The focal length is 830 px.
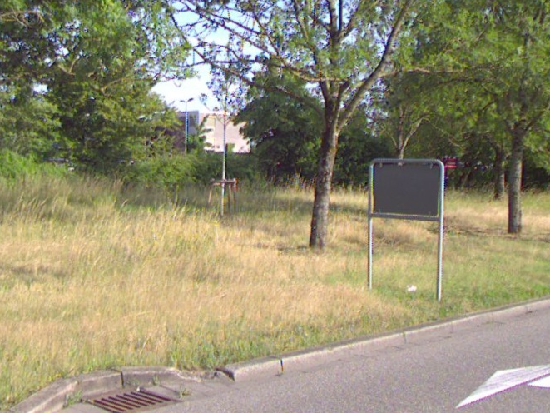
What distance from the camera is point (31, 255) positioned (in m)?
12.6

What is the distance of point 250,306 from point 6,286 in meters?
3.14

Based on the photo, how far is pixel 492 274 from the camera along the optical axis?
42.1 ft

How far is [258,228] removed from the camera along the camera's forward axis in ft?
63.7

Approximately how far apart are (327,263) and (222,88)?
1196 centimetres

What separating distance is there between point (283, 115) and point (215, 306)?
35.0m

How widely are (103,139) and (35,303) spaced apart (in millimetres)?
27990

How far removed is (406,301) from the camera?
9892 mm

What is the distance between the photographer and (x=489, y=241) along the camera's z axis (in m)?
20.1

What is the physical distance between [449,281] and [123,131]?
25626mm

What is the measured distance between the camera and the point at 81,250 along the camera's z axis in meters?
12.8

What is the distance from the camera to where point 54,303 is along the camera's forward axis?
344 inches

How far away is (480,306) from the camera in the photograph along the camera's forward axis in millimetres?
10211

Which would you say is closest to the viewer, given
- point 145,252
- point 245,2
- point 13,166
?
point 145,252

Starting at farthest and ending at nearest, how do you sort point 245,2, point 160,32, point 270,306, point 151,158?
point 151,158 → point 245,2 → point 160,32 → point 270,306

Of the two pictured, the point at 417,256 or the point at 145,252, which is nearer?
the point at 145,252

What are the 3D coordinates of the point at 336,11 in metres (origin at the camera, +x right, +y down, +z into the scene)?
(1.18, -3.78, 16.98)

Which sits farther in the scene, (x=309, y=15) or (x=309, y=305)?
(x=309, y=15)

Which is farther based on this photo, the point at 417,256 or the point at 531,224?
the point at 531,224

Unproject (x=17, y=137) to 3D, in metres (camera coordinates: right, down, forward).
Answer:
(-11.06, -2.85, 34.41)

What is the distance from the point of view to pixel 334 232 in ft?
64.3

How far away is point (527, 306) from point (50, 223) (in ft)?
29.4

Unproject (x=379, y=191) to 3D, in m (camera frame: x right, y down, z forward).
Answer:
(1.29, -0.19, 11.16)
